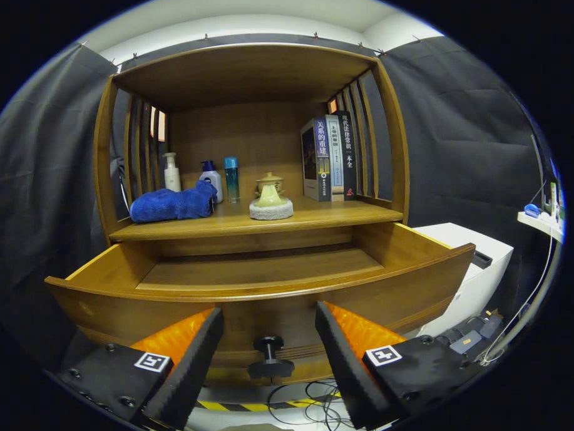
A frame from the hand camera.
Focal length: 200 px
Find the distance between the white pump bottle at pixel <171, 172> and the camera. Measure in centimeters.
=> 51.6cm
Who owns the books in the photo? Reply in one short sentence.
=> The photo can't tell us who owns them.
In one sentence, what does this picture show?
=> A fisheye view shows a gripper in front of a wooden cabinet with an open drawer and a shelf holding books, bottles, a blue cloth and a small ornate pot.
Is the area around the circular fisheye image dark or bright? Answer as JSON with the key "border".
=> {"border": "dark"}
